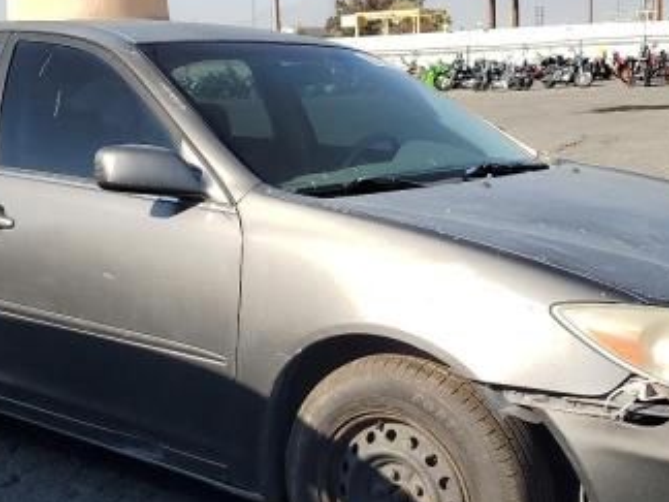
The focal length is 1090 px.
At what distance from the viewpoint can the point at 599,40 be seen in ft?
164

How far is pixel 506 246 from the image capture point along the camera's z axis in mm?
2679

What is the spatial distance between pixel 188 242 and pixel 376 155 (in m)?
0.76

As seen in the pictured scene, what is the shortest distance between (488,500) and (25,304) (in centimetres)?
171

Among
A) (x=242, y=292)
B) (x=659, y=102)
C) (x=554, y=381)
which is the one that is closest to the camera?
(x=554, y=381)

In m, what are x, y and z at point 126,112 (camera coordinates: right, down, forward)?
(-0.65, -0.43, 3.44)

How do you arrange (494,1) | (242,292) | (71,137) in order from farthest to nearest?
1. (494,1)
2. (71,137)
3. (242,292)

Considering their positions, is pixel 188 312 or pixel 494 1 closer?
pixel 188 312

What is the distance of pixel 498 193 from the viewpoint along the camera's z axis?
3.24 metres

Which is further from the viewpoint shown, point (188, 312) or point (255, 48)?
point (255, 48)

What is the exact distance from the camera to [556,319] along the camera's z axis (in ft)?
8.15

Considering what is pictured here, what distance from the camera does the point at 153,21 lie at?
13.5ft

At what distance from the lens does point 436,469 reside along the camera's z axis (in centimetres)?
270

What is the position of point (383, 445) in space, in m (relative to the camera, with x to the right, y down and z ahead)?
(0.12, 0.50, 2.78)

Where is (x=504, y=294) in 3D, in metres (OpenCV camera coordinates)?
(0.40, 0.10, 2.55)

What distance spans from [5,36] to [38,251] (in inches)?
35.5

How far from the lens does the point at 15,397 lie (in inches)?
144

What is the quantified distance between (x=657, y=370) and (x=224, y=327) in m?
1.20

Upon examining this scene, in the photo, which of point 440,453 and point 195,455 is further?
point 195,455

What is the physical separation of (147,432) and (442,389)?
1060 millimetres

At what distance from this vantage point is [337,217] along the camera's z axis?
2.89 m

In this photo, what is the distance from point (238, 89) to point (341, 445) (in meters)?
1.31

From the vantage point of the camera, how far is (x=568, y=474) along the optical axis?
264 centimetres
